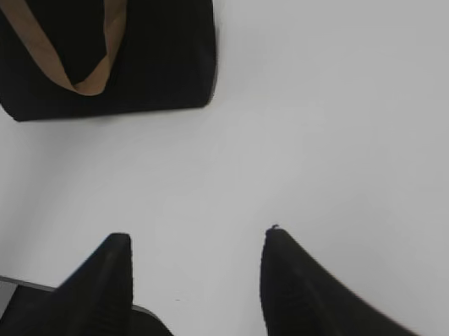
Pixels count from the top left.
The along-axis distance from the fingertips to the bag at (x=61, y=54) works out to 0.327 m.
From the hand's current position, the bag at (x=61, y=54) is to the left.
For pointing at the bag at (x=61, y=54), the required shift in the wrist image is up.
